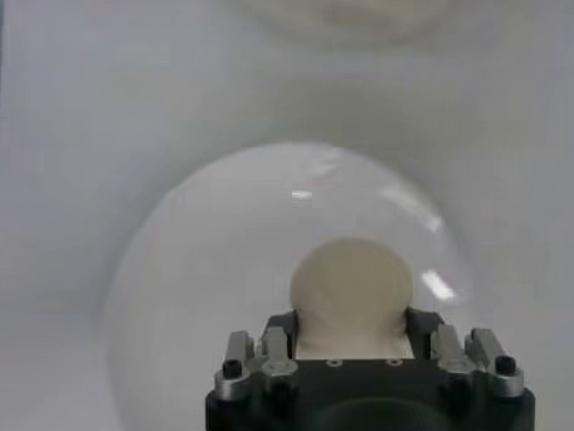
I want the one farther from the camera, the point at (29, 313) or the point at (506, 63). Format: JSON
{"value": "point at (506, 63)"}
Camera-to-point at (100, 348) range? In centimeters, please. Round it. Format: JSON
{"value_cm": 35}
What's the distance to the point at (480, 11) from the camera position? In centimeters, please. Round it. Format: JSON
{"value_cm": 43}
Distance of the plate at (181, 301) from the lens? In centimeters, please. Round it. Format: JSON
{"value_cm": 35}
From the camera, how far is the point at (188, 204)? In centimeters, please. Round it. Format: JSON
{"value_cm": 35}
For the point at (19, 165) and the point at (544, 293), which is farther from the camera? Format: JSON
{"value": "point at (544, 293)"}
If you stretched a string from the point at (29, 313) straight to the point at (506, 63), how long would it be? In centimeters, please. Round it. Format: JSON
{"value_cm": 50}
